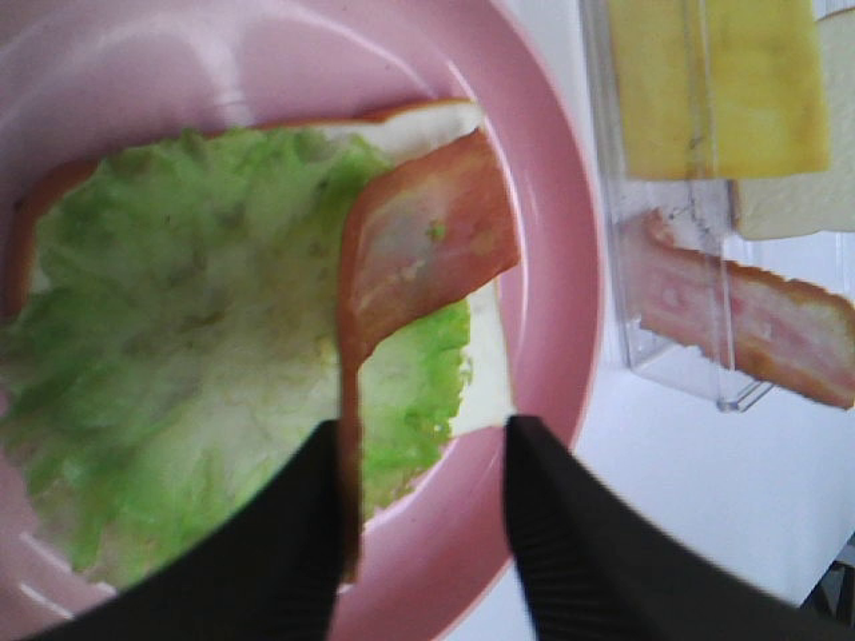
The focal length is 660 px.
**Question:** How far does the arm still need to advance before the fingertips are even with the lettuce, in mm?
**Answer:** 23

**Question:** In 3D, how far are the fingertips from the plate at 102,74, in mm?
**Answer:** 110

**Question:** how far forward must the claw go to be level with the pink ham slice at 794,327
(in mm)
**Answer:** 107

**Question:** Check whether the end effector's approach axis comes within 35mm of the lettuce.
**Answer:** No

**Question:** Is the pink ham slice at 794,327 to the gripper's left or to its right?
**Answer:** right

